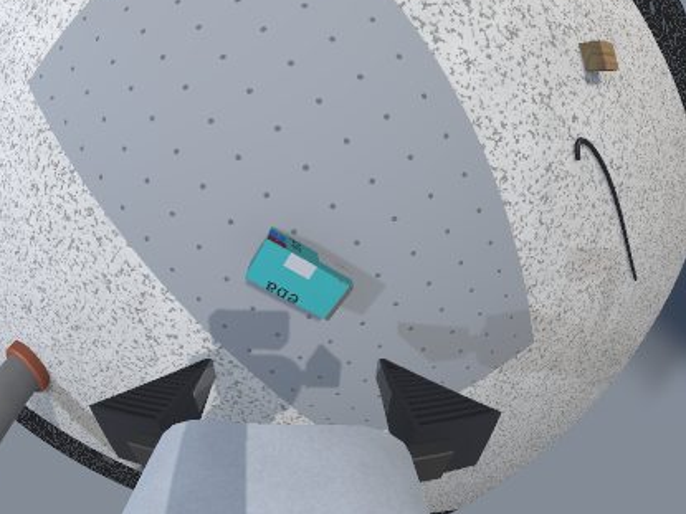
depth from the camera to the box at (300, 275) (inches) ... 7
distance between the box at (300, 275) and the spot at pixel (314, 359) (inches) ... 4
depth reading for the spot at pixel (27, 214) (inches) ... 6
